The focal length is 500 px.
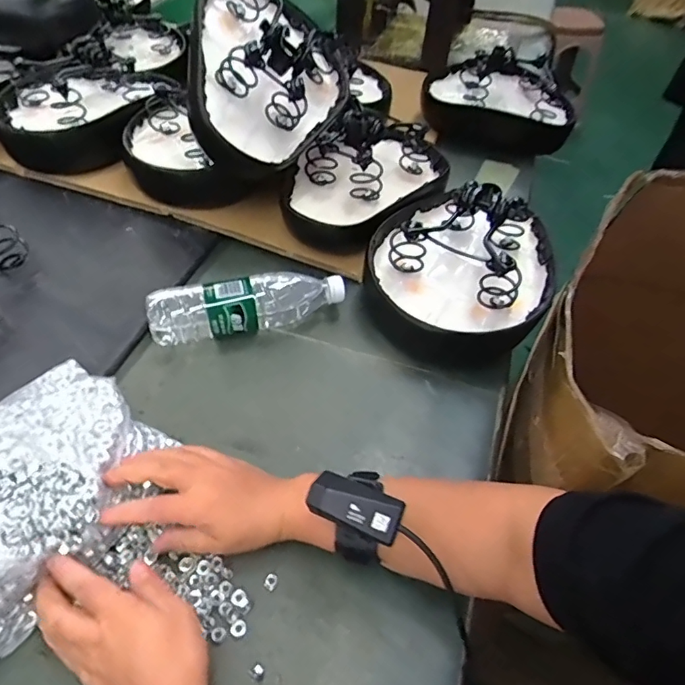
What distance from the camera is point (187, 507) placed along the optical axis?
0.409 meters

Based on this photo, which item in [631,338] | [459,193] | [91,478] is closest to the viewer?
[91,478]

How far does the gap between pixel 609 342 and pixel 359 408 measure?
84.0 cm

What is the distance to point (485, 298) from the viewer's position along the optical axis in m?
0.557

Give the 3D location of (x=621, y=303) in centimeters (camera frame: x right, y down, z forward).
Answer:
(58.9, -8.3, 104.7)

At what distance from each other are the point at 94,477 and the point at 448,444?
0.338 metres

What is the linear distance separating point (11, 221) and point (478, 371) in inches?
25.90

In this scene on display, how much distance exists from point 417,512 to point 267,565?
5.83 inches

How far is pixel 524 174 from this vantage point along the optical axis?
0.907 metres

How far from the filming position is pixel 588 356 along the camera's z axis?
1177 millimetres

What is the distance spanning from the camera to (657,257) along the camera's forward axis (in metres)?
0.935

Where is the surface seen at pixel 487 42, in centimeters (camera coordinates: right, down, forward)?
(36.0, -74.5, 123.5)

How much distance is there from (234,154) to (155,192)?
0.166 m

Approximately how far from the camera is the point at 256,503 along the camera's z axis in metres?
0.418

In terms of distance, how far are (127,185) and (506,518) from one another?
0.649 meters

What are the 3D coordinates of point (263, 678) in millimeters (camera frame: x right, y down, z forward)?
(-61, 257, 380)

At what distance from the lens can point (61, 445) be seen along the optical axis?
42.8cm

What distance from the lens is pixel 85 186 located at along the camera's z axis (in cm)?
71.9

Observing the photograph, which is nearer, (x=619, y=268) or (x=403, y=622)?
(x=403, y=622)

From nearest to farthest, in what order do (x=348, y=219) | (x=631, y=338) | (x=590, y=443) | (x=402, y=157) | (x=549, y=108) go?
(x=590, y=443) < (x=348, y=219) < (x=402, y=157) < (x=549, y=108) < (x=631, y=338)

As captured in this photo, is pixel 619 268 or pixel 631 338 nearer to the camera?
pixel 619 268

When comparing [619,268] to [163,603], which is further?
[619,268]

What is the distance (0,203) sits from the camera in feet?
2.333
